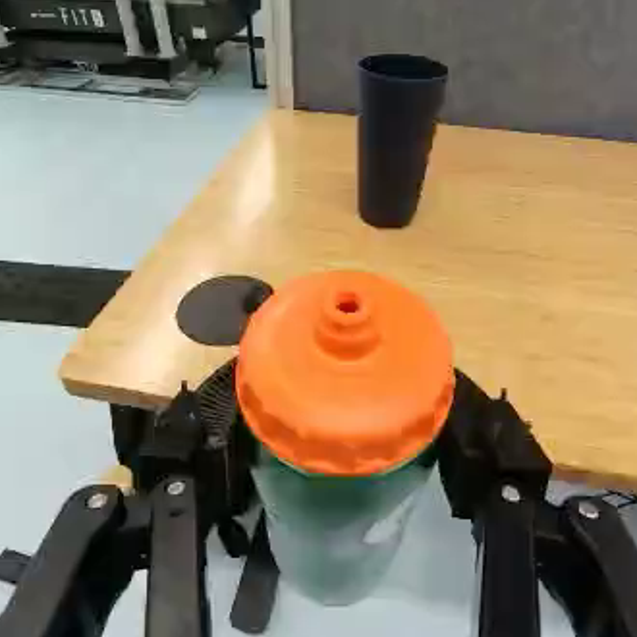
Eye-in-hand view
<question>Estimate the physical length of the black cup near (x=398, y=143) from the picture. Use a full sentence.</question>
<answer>The maximum extent of the black cup near (x=398, y=143) is roughly 7.1 in.</answer>
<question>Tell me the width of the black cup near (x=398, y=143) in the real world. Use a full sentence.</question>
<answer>The black cup near (x=398, y=143) measures 3.0 in across.</answer>
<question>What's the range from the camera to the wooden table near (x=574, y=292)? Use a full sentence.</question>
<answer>Measured from the camera, the wooden table near (x=574, y=292) is 18.4 in away.</answer>
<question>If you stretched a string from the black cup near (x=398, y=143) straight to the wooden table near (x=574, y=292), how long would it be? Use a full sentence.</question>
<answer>A string stretched from the black cup near (x=398, y=143) to the wooden table near (x=574, y=292) would measure 9.2 in.</answer>
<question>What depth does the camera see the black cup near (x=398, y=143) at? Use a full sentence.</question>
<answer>The z-distance from the camera to the black cup near (x=398, y=143) is 18.3 in.</answer>
